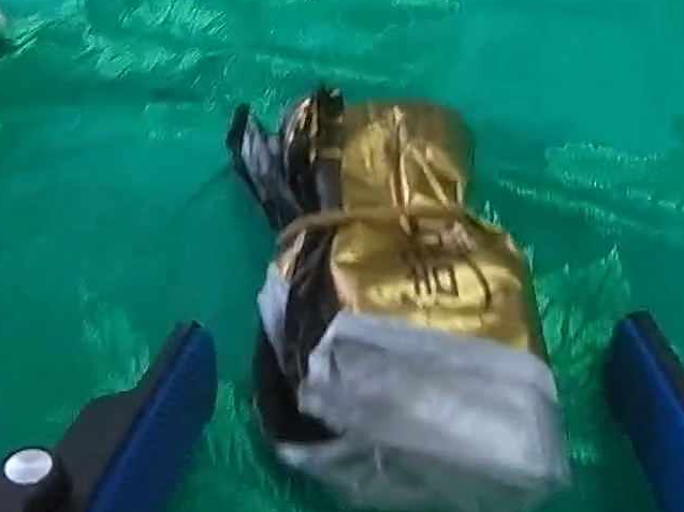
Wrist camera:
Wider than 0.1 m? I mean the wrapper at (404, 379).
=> no
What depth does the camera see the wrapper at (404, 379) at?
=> about 0.090 m
